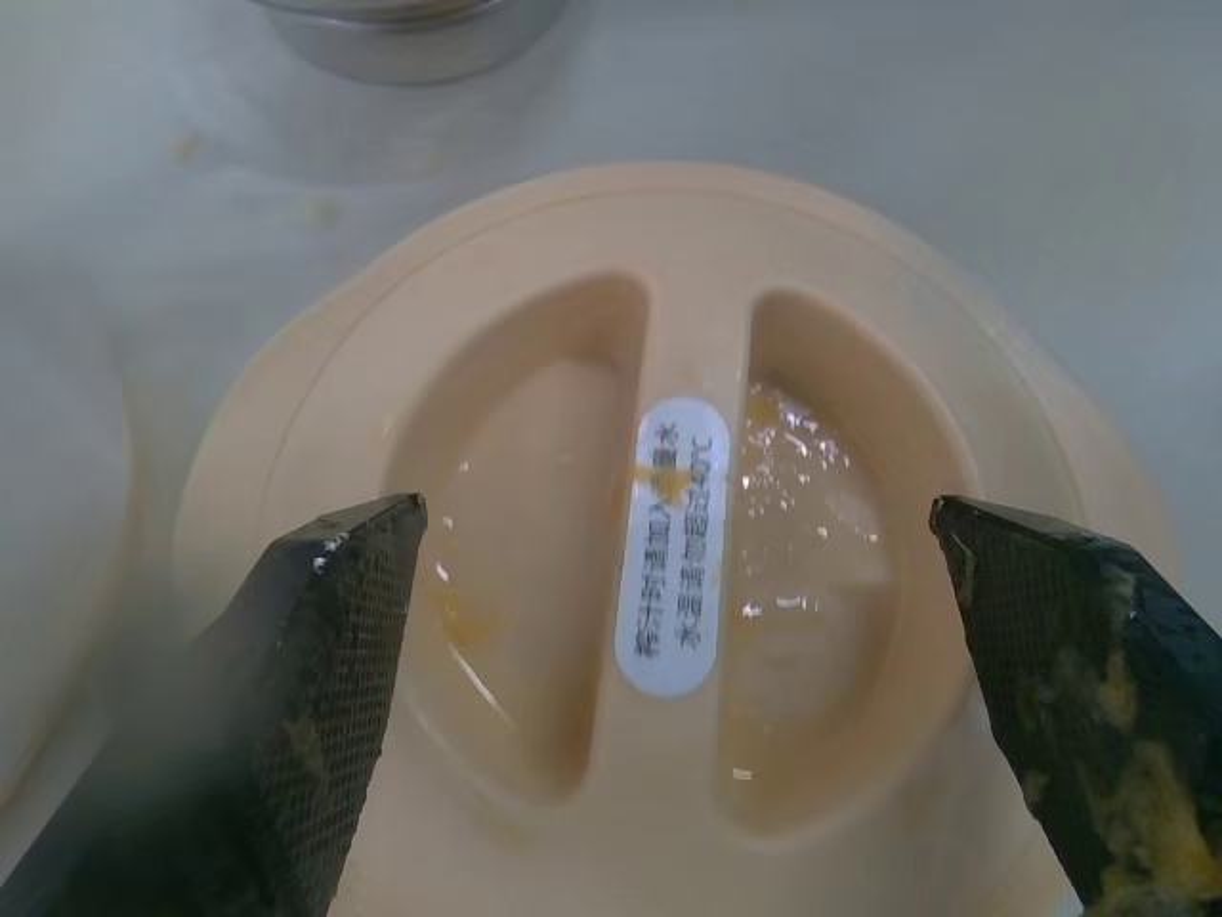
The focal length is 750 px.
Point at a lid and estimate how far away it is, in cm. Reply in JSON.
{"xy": [680, 396], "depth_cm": 10.0}
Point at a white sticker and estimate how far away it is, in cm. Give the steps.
Location: (676, 516)
Endpoints: (663, 696), (681, 397)
Size in pixels = √((681 - 663)² + (696 - 397)²) = 300 px
Actual size ≈ 3.8 cm
Distance from the camera = focal length × actual size / size in pixels = 750 × 3.8 / 300 = 9.5 cm
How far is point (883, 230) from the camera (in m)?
0.115
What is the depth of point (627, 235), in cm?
11.3
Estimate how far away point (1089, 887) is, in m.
0.066
